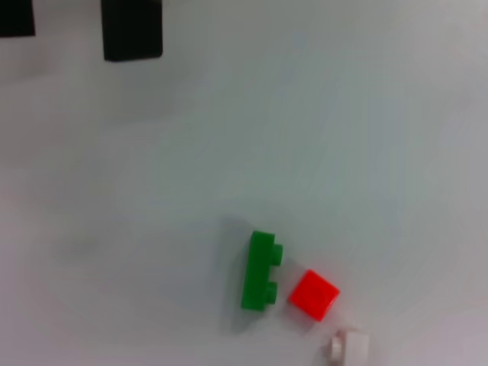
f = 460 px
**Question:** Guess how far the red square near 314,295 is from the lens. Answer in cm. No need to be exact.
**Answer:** The depth is 19 cm.

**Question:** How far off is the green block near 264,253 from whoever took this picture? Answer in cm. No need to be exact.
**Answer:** 19 cm, roughly.

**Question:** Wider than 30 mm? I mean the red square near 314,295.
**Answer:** No

